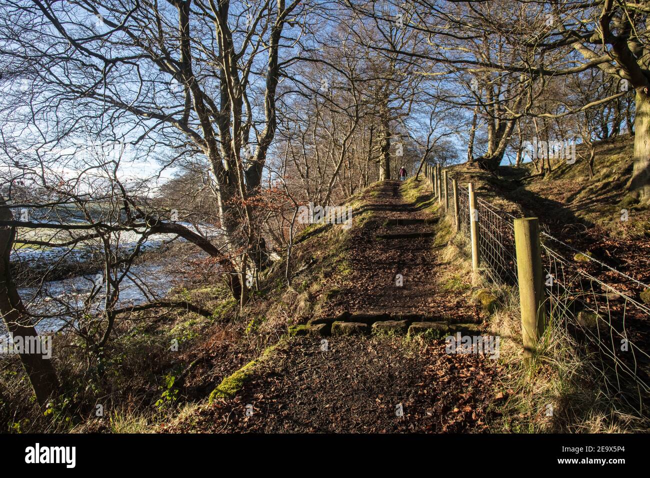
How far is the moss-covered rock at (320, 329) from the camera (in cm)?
448.8
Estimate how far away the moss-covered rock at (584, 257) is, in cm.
597.7
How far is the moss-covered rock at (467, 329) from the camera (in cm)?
394.5
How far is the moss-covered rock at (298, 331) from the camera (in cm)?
459.0
